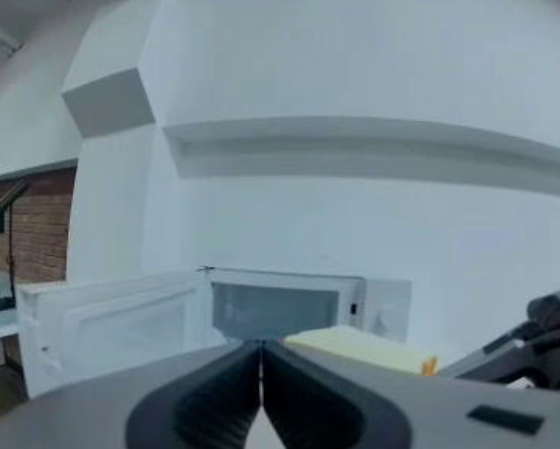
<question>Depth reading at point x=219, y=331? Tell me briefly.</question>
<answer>513 mm, roughly.</answer>
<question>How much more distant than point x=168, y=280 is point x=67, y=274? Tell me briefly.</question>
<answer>About 336 mm further away.</answer>
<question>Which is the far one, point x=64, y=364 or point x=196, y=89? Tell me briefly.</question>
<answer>Point x=196, y=89 is farther.</answer>
